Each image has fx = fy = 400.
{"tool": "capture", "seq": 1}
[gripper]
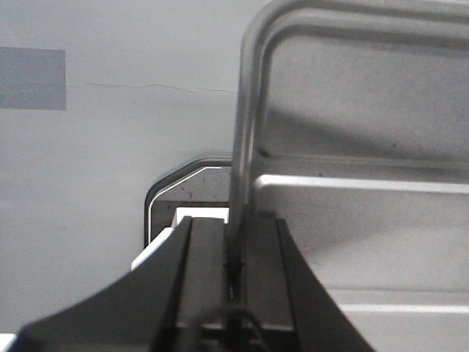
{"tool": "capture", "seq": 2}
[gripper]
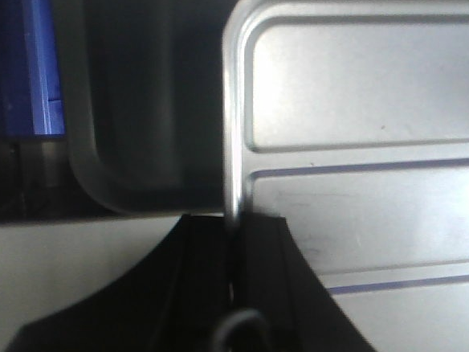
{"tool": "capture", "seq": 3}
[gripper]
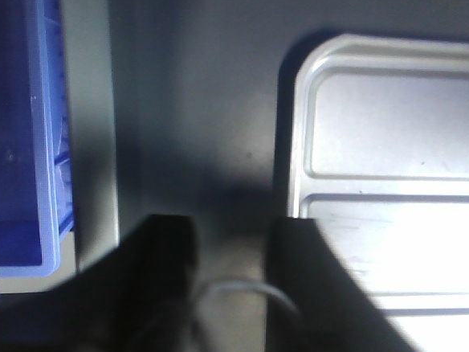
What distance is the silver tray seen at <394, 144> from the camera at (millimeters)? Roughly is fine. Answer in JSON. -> {"estimate_mm": 140}
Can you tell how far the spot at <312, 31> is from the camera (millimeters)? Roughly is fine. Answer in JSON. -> {"estimate_mm": 128}
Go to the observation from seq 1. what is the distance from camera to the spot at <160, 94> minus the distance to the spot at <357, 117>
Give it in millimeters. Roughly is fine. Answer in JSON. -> {"estimate_mm": 771}
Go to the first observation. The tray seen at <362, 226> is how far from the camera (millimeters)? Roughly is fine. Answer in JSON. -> {"estimate_mm": 178}
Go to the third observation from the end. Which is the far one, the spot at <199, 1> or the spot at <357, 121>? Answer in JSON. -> {"estimate": "spot at <199, 1>"}
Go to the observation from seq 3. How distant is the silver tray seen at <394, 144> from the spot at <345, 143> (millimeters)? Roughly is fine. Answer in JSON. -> {"estimate_mm": 18}
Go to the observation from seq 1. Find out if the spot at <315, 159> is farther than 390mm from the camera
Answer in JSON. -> {"estimate": false}
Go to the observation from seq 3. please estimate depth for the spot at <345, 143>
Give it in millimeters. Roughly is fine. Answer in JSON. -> {"estimate_mm": 137}
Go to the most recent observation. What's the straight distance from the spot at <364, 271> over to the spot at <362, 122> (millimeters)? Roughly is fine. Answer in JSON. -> {"estimate_mm": 56}
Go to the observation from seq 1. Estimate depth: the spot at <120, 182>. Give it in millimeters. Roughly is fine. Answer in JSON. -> {"estimate_mm": 968}
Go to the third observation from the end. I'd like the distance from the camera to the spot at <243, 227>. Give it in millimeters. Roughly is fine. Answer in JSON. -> {"estimate_mm": 121}
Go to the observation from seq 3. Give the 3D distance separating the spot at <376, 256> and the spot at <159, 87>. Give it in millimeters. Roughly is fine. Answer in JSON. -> {"estimate_mm": 99}
